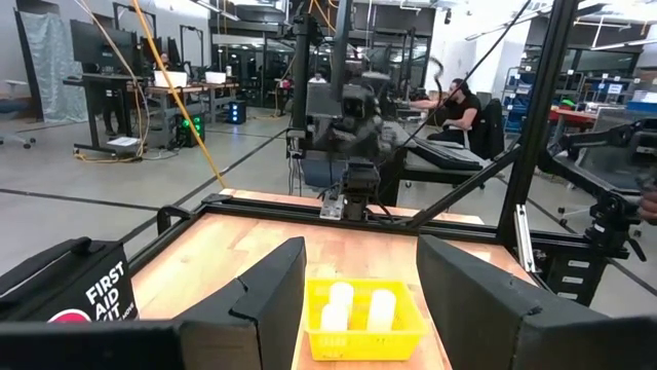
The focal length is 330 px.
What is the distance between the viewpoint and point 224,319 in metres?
0.057

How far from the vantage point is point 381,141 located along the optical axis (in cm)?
60.3

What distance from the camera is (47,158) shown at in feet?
11.829

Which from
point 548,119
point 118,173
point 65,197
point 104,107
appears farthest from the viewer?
point 104,107

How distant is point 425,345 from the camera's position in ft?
1.518

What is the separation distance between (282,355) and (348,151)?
1.791 feet

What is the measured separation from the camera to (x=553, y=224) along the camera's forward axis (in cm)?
299.8

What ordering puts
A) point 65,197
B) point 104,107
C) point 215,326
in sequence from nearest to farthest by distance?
1. point 215,326
2. point 65,197
3. point 104,107

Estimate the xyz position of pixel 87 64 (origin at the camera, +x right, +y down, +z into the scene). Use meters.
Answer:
(-2.643, -1.344, 3.572)

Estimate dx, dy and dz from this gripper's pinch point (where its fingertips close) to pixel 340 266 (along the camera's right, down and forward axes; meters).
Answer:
(0.007, 0.131, 0.529)

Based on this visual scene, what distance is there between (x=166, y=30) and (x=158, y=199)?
10.812 feet

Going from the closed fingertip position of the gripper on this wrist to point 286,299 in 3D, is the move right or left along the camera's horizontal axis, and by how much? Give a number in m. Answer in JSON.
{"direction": "left", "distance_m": 0.020}

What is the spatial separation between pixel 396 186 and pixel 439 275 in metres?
1.138

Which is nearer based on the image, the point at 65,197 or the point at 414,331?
the point at 414,331

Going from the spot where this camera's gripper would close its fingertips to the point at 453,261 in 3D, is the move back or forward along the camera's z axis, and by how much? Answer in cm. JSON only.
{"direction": "back", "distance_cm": 2.7}

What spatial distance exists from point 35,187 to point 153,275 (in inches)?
128.27

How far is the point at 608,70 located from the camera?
4.796m

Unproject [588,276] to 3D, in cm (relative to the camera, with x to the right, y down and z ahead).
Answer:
(60.3, 20.8, 77.0)

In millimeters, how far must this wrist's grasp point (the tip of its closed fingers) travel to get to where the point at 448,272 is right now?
33

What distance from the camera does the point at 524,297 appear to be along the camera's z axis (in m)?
0.064

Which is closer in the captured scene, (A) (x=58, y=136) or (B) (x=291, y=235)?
(B) (x=291, y=235)

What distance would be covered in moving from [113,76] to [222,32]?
2310 millimetres

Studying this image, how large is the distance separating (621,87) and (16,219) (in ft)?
22.492

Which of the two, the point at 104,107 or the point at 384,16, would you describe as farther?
the point at 384,16

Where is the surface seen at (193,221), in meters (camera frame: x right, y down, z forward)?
(-0.310, 0.075, 0.746)

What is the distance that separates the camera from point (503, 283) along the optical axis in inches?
2.76

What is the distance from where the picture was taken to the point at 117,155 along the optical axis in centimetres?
392.5
